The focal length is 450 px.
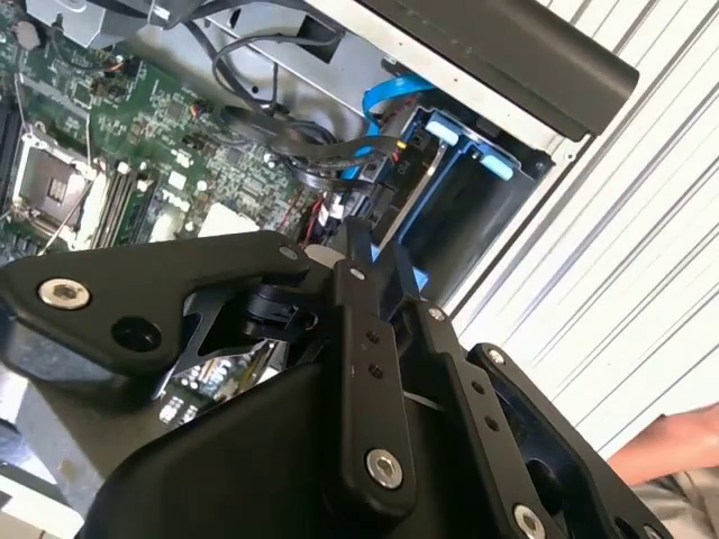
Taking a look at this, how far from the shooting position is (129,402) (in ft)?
0.225

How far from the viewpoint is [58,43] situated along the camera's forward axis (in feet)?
1.167

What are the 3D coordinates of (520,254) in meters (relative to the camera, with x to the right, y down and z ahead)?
(0.140, -0.011, 0.381)

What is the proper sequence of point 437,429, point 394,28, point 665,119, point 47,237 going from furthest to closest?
1. point 47,237
2. point 665,119
3. point 394,28
4. point 437,429

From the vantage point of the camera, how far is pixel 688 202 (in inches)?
13.49

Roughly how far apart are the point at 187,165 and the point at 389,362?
0.344m

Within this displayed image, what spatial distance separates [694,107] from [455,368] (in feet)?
1.126

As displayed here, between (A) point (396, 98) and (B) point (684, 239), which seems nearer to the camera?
(A) point (396, 98)

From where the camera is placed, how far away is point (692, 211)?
34.5 centimetres

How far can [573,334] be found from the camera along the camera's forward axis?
1.315 feet

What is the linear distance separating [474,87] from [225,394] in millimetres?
384

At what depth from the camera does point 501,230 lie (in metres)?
0.222

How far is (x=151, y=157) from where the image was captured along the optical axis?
1.251 ft

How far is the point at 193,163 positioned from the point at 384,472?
364 mm

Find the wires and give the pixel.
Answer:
[303,139]

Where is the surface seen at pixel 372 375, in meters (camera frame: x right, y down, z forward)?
(0.003, 0.020, 0.084)

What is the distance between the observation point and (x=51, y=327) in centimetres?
6.3

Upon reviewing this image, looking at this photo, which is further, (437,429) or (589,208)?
(589,208)
